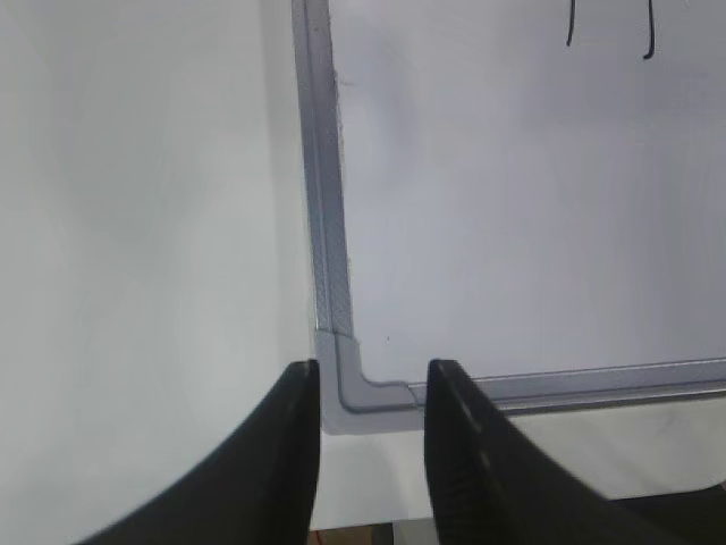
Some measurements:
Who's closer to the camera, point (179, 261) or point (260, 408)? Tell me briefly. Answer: Should be point (260, 408).
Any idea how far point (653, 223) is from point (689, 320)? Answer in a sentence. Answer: It comes to 54 mm.
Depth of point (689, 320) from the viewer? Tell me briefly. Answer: Estimated at 294 mm.
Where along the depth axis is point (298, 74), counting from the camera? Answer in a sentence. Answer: The depth is 301 mm.
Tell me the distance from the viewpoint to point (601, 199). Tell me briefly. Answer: 298 mm.
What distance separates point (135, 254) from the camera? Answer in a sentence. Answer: It's 298 mm away.
